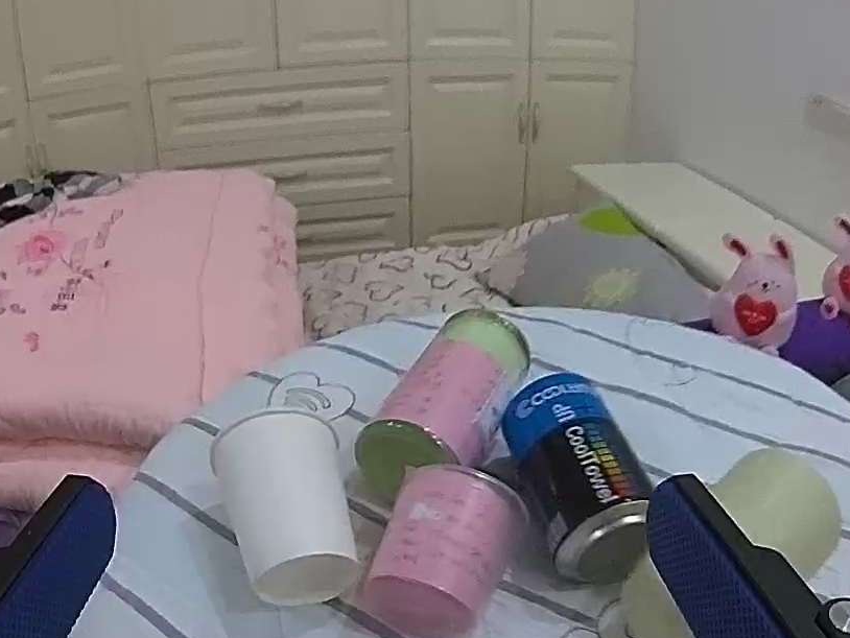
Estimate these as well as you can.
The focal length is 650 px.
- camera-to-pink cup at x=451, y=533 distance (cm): 27.5
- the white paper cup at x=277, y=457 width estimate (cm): 5.9
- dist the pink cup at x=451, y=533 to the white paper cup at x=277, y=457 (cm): 9.4
